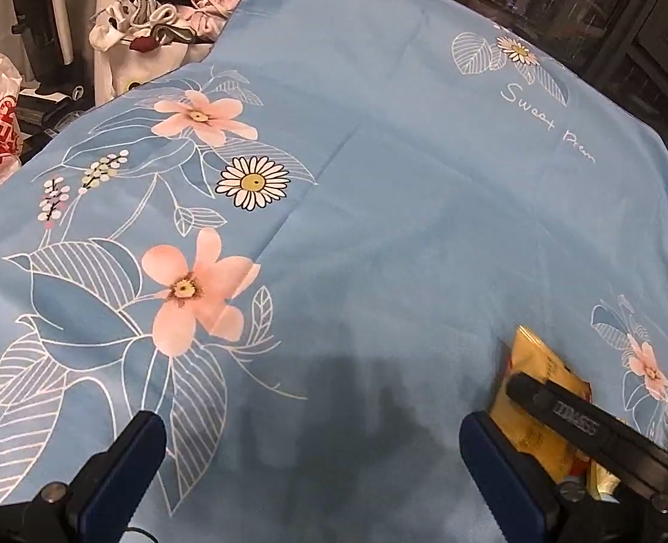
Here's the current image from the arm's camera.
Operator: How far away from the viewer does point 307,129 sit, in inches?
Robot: 14.2 inches
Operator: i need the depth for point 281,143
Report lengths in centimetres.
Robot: 33.0 centimetres
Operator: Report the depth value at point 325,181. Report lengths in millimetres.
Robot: 313 millimetres
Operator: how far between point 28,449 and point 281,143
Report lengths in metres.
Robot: 0.313 metres
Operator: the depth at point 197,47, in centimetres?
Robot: 43.2 centimetres
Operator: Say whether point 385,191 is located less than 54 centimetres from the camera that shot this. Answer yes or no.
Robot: yes
